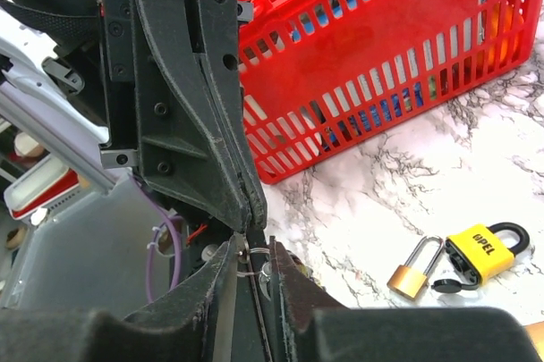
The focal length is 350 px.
Imagine wiping the image blank with a sideways stroke beginning at the right border. Does the small brass padlock at [409, 281] vanish ahead of the centre point?
=> yes
Which edge of the small brass padlock at [409, 281], left or right as the camera sees it, should a person grab to hold it at the end farthest from the gripper?
=> right
